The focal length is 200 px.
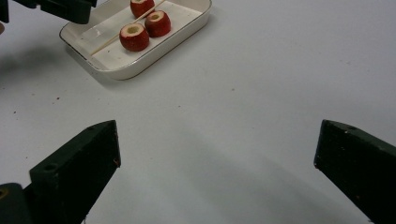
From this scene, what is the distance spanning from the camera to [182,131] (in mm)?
152

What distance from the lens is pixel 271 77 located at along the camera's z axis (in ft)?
0.556

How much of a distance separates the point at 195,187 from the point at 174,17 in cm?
20.8

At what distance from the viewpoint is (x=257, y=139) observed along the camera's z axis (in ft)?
0.454

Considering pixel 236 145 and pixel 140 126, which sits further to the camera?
pixel 140 126

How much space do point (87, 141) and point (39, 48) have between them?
0.287m

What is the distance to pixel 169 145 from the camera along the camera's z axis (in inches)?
5.81

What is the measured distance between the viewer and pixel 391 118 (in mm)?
131

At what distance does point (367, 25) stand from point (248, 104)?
0.142m

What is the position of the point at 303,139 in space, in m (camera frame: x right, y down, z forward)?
(0.069, 0.018, 0.132)

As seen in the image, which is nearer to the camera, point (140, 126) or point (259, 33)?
point (140, 126)

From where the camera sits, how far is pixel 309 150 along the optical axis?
128mm

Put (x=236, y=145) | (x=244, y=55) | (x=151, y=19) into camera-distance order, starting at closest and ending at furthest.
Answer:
(x=236, y=145)
(x=244, y=55)
(x=151, y=19)

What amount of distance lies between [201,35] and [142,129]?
126mm

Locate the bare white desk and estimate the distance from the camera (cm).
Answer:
(261, 74), 17.3 cm

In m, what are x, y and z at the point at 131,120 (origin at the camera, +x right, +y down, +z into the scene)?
(-0.055, 0.007, 0.168)

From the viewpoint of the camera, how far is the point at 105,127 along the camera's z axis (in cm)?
7.8

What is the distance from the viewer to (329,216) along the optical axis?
0.105 metres
